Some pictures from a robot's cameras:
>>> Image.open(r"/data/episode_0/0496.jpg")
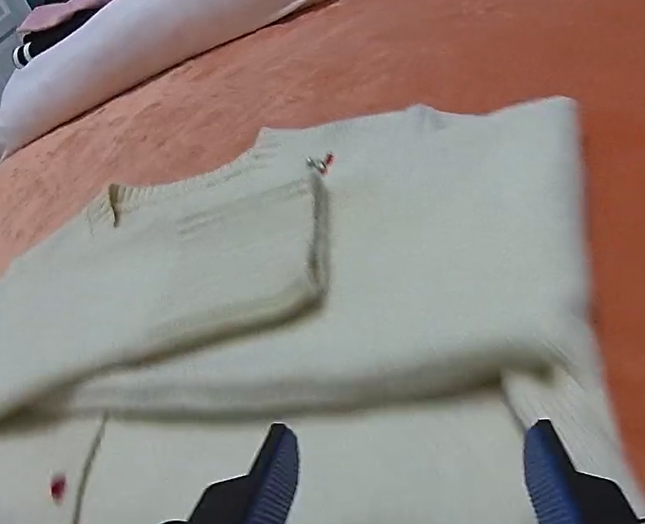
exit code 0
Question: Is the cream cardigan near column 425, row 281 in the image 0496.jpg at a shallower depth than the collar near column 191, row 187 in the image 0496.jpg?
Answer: Yes

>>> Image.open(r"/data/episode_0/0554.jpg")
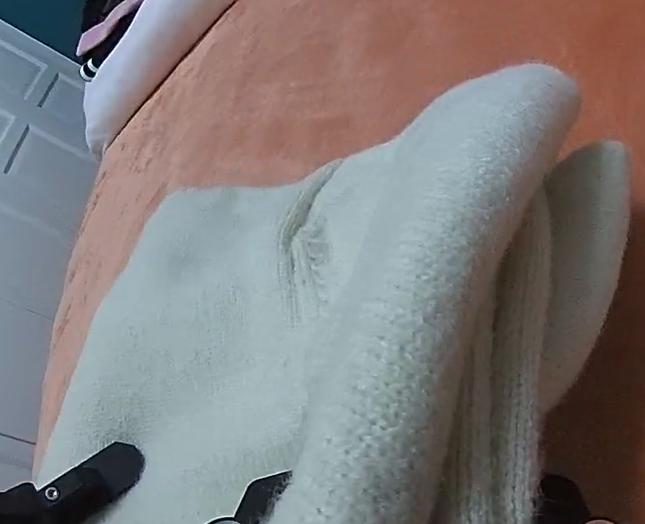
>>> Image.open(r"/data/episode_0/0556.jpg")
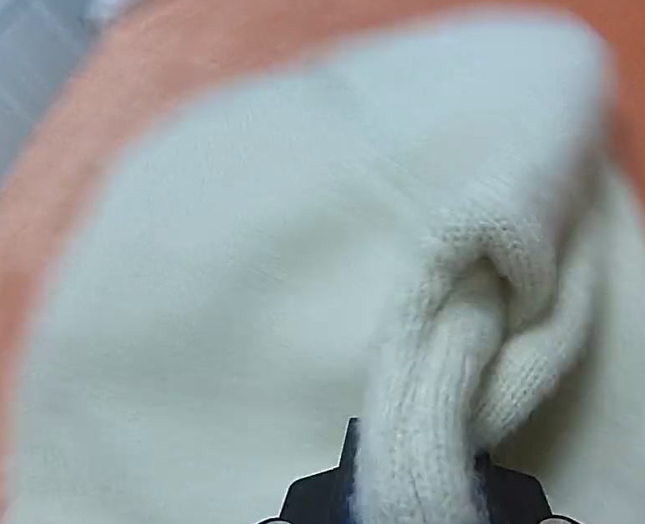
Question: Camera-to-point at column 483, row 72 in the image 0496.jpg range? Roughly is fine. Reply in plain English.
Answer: It's 36 cm away.

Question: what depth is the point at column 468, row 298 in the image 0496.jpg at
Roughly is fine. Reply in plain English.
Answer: Looks like 19 cm.

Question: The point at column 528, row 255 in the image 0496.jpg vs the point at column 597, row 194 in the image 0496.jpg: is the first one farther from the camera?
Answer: No

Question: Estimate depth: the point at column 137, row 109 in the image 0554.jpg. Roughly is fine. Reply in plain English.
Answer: It's 104 cm away.

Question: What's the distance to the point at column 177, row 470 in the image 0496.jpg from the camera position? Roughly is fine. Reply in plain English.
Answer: Close to 21 cm.

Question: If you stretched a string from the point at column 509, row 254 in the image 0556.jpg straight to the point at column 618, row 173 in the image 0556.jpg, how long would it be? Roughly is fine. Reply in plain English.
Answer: Looks like 12 cm.

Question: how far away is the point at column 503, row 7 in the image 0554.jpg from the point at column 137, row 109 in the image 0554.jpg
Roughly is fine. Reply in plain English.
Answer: ~93 cm

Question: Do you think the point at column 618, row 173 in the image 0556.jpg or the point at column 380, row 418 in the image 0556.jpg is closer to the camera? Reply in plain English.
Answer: The point at column 380, row 418 in the image 0556.jpg is closer to the camera.

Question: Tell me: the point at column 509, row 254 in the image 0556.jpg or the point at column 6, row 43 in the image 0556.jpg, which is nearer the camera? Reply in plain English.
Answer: Closer: the point at column 509, row 254 in the image 0556.jpg

